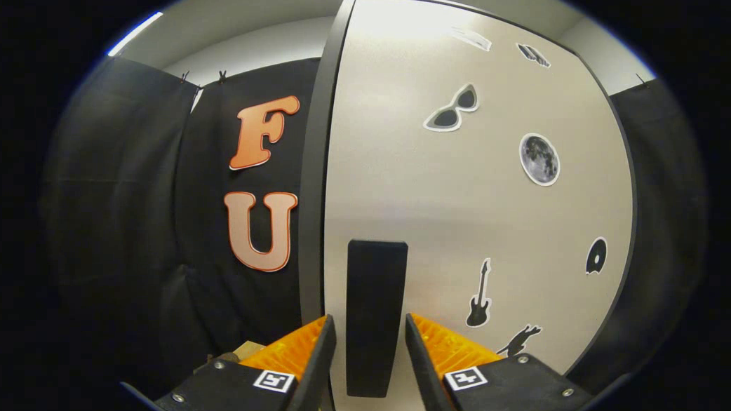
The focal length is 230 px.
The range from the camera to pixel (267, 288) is 68 cm.
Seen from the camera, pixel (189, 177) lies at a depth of 70 cm.
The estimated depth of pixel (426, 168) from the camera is 14 cm.
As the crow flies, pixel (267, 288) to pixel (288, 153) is 51 cm.
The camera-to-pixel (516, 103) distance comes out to 14 cm.
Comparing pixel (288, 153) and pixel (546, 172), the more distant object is pixel (288, 153).
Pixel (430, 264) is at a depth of 14 cm.
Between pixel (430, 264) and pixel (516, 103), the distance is 16 cm.
